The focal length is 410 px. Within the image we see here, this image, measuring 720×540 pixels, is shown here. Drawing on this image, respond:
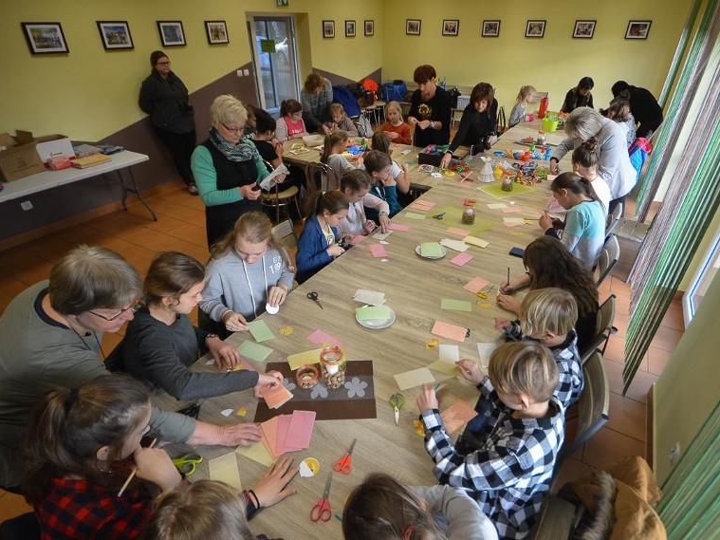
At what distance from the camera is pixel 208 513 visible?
94 cm

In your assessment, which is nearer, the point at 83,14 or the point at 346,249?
the point at 346,249

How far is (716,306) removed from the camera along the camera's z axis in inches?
82.1

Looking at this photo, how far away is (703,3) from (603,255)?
6.15 meters

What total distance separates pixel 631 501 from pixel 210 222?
2.85m

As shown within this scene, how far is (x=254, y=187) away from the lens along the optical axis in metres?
2.96

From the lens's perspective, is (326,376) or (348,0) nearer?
(326,376)

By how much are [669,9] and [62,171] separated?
9.64 m

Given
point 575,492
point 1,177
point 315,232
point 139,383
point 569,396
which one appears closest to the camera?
point 139,383

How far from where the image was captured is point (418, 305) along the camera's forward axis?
2.16m

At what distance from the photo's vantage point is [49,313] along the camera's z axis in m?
1.37

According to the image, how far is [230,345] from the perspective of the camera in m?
1.86

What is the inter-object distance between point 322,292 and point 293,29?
23.9 feet

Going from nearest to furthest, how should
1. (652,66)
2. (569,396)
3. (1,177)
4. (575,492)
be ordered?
1. (575,492)
2. (569,396)
3. (1,177)
4. (652,66)

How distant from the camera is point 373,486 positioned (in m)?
1.01

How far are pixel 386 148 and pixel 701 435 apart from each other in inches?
127

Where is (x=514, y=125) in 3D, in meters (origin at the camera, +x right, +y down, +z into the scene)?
(2.26, -2.11, 6.03)

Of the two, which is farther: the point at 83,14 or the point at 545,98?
the point at 545,98

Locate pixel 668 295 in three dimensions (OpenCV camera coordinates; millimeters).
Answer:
(1812, 151, 2448)

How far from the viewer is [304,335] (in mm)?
1957

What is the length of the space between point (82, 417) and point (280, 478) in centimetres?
61

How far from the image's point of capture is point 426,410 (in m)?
1.47

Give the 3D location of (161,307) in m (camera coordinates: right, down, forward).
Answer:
(-0.82, 0.15, 1.65)
